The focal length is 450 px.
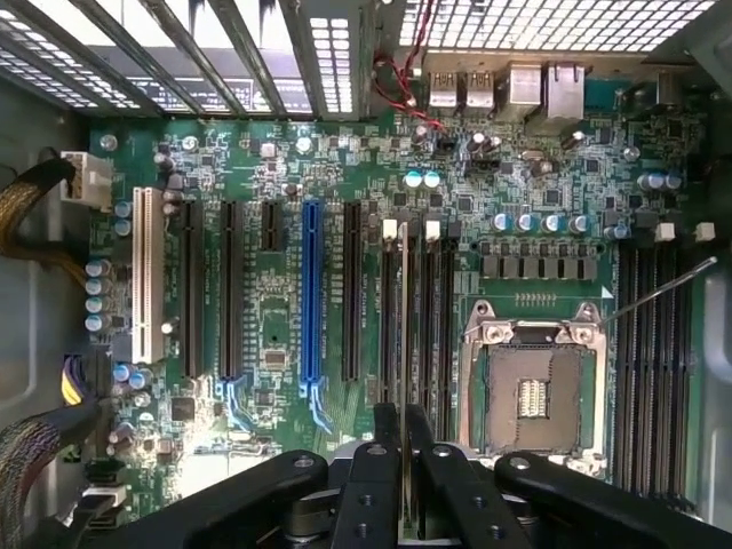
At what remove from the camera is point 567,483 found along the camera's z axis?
92mm

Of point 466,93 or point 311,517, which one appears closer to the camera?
point 311,517

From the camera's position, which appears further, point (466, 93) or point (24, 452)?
point (466, 93)

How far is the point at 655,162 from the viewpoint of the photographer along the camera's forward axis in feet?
0.768

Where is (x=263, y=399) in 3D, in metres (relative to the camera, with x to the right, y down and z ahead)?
(-0.053, 0.062, 0.232)

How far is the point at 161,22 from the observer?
5.53 inches

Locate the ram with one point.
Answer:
(405, 320)

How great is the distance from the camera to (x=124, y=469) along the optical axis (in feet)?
0.758

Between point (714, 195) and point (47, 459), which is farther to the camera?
point (714, 195)

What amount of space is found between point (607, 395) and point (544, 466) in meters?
0.164

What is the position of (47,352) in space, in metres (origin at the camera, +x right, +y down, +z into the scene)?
(-0.150, 0.035, 0.210)

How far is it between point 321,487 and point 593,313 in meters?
0.189

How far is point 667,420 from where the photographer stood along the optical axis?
0.767 ft

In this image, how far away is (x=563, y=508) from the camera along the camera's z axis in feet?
0.290

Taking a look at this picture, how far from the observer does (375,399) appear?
0.767 feet

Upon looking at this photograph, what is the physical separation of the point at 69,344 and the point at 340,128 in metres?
0.174

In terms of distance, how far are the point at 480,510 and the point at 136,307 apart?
19.0 cm

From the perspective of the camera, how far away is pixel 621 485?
0.235 meters
